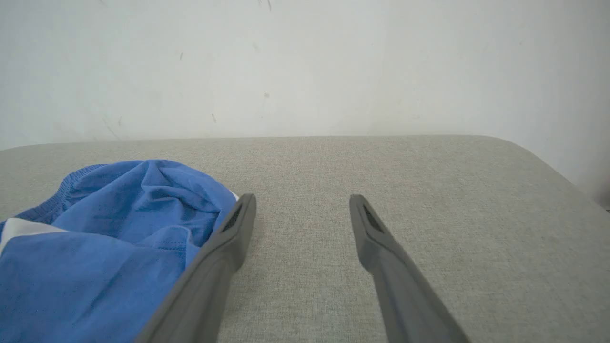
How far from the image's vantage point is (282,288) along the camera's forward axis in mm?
180

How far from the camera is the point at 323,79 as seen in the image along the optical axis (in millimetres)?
446

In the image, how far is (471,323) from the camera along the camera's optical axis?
15.6cm

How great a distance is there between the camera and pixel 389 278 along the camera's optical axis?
7.0 centimetres

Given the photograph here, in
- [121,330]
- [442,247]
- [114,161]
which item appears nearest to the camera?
[121,330]

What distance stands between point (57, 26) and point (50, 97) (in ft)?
0.572

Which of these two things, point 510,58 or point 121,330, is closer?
point 121,330

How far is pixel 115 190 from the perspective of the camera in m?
0.220

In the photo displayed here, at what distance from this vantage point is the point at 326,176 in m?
0.297

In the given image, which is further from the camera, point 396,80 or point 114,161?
point 396,80

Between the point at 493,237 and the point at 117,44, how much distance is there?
2.149 ft

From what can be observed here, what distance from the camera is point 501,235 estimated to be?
218 millimetres

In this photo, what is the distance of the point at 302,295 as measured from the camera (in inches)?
6.92

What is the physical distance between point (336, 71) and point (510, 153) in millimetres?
314

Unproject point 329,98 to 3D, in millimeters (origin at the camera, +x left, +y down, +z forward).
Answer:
(-47, -177, 467)

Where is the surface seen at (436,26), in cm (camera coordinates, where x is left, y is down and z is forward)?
(-21.7, -26.7, 38.0)

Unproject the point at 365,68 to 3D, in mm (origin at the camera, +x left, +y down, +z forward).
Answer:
(-110, -219, 428)

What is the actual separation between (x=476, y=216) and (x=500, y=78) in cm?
34.7

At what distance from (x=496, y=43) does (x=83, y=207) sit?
0.619 m

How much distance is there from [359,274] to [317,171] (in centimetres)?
15.1

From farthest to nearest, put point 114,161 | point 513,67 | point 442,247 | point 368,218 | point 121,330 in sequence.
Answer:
point 513,67 → point 114,161 → point 442,247 → point 121,330 → point 368,218

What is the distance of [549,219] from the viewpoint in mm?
234

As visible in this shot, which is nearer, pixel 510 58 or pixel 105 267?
pixel 105 267
